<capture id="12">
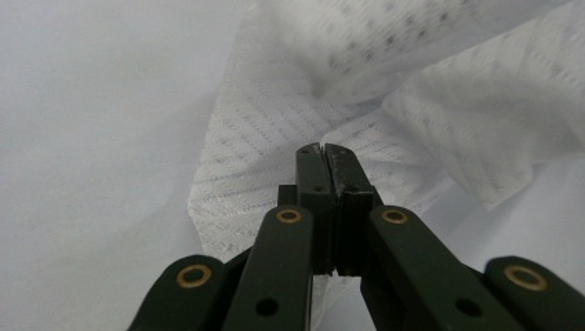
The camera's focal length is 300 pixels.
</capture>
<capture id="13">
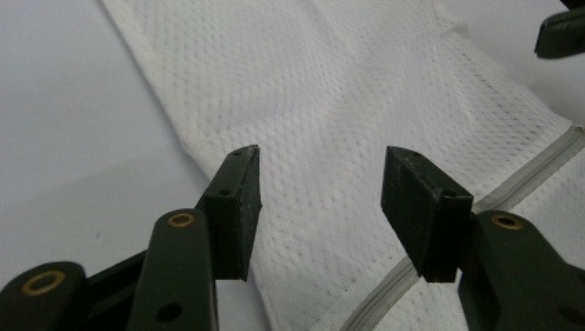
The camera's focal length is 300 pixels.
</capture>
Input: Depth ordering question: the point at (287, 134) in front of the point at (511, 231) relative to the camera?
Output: no
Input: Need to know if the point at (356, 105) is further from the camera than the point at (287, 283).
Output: yes
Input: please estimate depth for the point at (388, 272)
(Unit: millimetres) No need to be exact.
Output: approx. 162 millimeters
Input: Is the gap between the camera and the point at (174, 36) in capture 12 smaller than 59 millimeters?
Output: no
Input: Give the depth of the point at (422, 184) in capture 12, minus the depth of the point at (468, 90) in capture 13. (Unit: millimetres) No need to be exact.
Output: -128 millimeters
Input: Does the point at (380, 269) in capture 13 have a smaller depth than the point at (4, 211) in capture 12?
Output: no
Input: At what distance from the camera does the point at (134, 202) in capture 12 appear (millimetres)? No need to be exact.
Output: approx. 105 millimeters
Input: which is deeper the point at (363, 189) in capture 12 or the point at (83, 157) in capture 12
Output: the point at (83, 157) in capture 12
